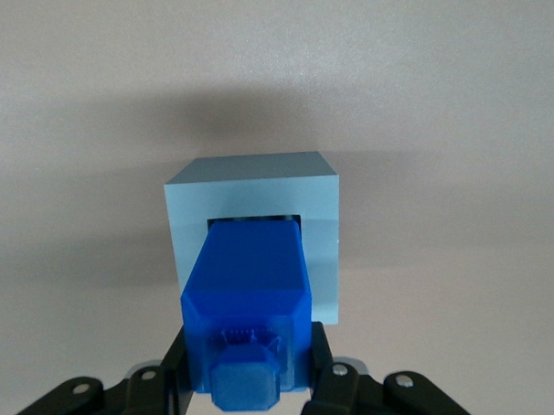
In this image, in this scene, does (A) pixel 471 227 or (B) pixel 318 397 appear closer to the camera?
(B) pixel 318 397

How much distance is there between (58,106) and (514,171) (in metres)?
0.330

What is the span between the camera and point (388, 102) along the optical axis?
0.244m

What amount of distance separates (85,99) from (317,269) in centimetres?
19.3

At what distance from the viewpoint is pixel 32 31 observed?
0.745 feet

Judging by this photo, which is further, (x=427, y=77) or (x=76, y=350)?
(x=76, y=350)

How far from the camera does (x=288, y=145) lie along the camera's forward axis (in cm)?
25.2

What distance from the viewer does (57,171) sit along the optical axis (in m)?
0.255

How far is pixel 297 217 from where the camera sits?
18.7 centimetres

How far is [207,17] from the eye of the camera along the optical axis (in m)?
0.226

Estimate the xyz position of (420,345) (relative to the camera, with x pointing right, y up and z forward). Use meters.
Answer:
(0.125, -0.121, 0.305)

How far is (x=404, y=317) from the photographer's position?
0.296 meters

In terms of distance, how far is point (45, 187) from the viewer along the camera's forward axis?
0.258 m

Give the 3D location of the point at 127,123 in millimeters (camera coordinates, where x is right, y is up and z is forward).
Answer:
(-104, 58, 245)

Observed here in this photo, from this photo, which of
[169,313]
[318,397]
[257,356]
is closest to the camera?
[318,397]

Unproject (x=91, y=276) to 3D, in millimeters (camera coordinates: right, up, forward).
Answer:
(-148, -55, 280)

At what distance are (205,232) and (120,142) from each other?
113 millimetres

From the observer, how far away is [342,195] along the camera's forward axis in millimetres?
263

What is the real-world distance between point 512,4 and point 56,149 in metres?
0.324

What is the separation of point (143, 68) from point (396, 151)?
18.4 centimetres

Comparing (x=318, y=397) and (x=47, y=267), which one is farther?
(x=47, y=267)

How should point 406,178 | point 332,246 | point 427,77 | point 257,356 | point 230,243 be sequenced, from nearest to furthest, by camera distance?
point 257,356 < point 230,243 < point 332,246 < point 427,77 < point 406,178

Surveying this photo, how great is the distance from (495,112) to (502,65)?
0.031m
